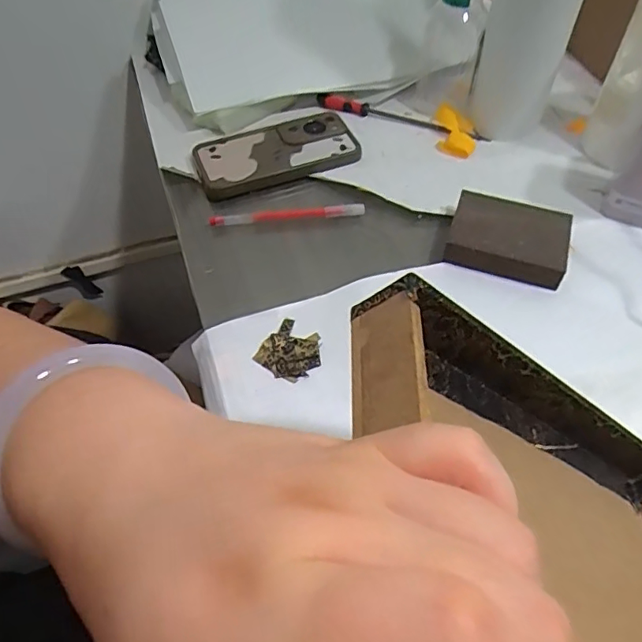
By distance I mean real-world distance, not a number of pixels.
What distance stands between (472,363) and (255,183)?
1.177ft

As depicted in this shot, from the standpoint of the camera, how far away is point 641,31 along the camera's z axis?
0.466 m

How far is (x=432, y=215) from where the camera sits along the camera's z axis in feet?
1.646

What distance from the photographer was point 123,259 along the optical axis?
956 mm

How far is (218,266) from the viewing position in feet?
1.723

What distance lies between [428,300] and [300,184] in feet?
1.203

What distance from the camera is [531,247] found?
44.7 centimetres

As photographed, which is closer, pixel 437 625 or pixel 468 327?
pixel 437 625

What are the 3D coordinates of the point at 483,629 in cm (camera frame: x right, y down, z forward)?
(2.6, 5.0, 8.8)

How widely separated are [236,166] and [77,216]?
1.455 feet

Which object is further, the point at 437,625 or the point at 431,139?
the point at 431,139

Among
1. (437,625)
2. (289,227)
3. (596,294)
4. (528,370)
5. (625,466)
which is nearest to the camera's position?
(437,625)

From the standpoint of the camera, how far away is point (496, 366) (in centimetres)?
24.8

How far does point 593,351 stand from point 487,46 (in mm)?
327

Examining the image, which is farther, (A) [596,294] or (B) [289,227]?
(B) [289,227]

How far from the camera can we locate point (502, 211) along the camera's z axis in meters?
0.478

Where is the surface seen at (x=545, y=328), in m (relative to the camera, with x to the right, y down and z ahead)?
(0.178, 0.006, 0.428)

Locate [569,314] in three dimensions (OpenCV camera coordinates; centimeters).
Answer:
(20.0, -0.5, 43.6)

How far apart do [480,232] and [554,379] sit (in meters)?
0.231

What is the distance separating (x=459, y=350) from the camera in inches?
9.44

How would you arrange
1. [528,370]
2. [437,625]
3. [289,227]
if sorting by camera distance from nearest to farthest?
1. [437,625]
2. [528,370]
3. [289,227]

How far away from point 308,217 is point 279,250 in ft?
0.139

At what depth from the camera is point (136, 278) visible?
0.993 m
